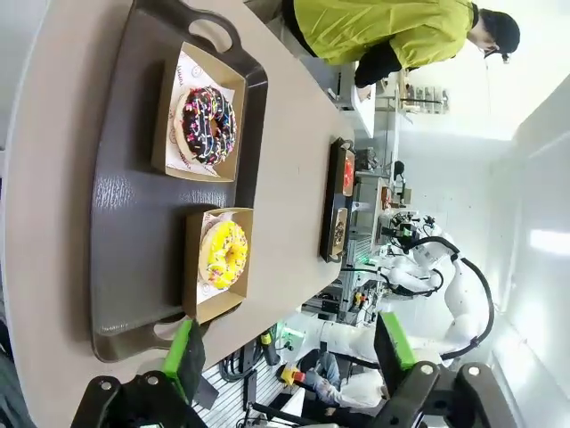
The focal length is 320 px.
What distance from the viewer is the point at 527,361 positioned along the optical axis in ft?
8.26

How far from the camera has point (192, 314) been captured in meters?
0.38

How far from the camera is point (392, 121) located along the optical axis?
144.59 inches

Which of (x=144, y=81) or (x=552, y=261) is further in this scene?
(x=552, y=261)

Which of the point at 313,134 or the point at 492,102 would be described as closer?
the point at 313,134

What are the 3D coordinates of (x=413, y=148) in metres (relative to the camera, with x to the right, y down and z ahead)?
(1.824, -0.989, 4.247)

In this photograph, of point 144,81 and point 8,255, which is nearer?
point 8,255

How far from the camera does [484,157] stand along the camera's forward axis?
3.86m

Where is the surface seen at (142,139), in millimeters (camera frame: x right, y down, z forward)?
(-150, -83, 311)

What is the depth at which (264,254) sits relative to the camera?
0.61 metres

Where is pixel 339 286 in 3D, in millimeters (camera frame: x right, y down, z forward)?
(473, 583, 2699)

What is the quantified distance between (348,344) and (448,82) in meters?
4.40

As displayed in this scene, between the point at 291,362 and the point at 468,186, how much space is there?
12.753 ft

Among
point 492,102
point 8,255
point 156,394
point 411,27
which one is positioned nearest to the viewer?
point 156,394

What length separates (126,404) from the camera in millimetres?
82

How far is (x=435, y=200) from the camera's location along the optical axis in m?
4.16

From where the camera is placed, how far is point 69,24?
200 millimetres

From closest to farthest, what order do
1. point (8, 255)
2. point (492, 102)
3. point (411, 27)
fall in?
point (8, 255)
point (411, 27)
point (492, 102)

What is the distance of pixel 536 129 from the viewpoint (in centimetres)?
307.0

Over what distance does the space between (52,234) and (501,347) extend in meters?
4.51

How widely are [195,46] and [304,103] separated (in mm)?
392

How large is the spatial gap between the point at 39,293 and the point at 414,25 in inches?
37.92

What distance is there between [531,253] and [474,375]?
4.08 metres
